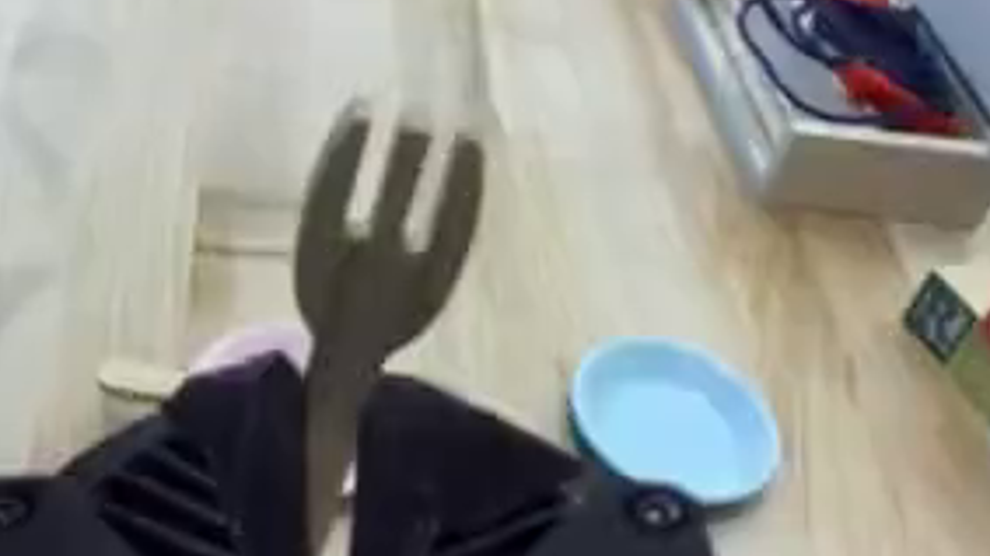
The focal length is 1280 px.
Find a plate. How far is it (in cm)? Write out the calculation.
Position in the image: (669, 417)
Edge pixels: (576, 382), (777, 454)
Span in pixels = √((777 - 576)² + (454 - 382)²) = 214 px
Real span ≈ 7.6 cm
Depth = focal length × real span / span in pixels = 1280 × 7.6 / 214 = 45.5 cm
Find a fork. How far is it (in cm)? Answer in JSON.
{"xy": [376, 284], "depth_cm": 20.0}
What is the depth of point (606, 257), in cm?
54.9
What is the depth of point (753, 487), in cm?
44.9
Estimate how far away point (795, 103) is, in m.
0.59
